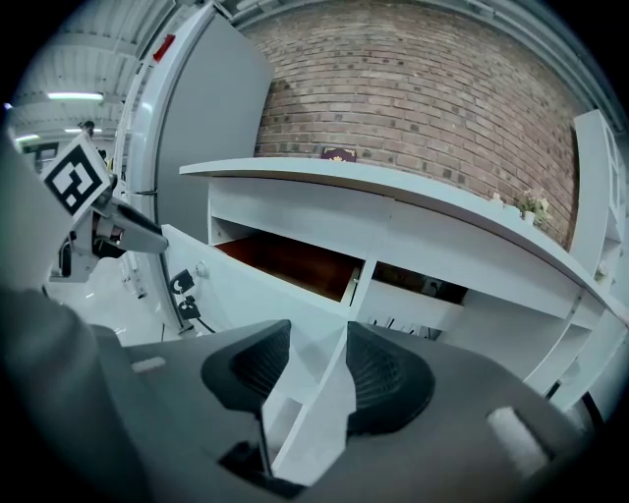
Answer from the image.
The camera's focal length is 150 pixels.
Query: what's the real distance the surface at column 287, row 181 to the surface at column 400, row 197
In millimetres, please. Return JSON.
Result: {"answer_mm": 135}
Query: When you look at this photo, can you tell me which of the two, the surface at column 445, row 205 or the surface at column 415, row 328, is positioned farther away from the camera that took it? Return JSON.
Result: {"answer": "surface at column 415, row 328"}
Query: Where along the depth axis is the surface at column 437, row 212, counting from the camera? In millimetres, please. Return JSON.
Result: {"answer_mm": 137}
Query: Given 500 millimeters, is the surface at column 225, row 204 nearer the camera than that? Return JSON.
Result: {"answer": true}
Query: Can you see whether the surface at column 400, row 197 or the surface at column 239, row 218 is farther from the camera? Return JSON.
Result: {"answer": "surface at column 239, row 218"}
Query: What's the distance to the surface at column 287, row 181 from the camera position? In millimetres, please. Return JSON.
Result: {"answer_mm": 180}
